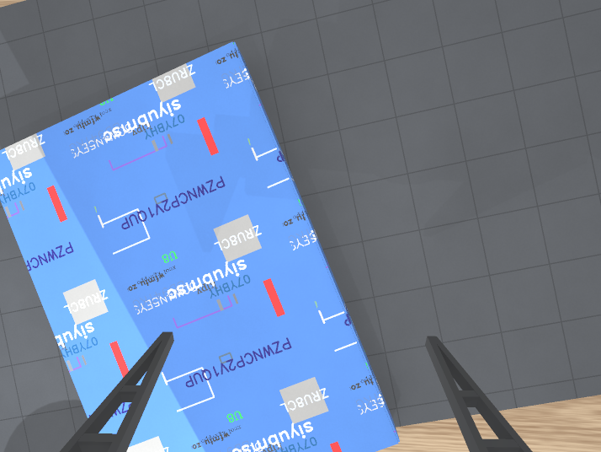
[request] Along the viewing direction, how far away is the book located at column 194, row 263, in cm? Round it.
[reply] 18 centimeters or so.
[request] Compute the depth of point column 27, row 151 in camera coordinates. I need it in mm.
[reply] 186 millimeters.
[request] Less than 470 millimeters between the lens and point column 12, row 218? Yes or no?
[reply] yes
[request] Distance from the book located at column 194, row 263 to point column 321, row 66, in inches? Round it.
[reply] Straight line: 5 inches.
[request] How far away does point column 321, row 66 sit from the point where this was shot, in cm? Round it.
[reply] The depth is 19 centimeters.
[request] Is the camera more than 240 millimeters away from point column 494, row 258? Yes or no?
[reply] no
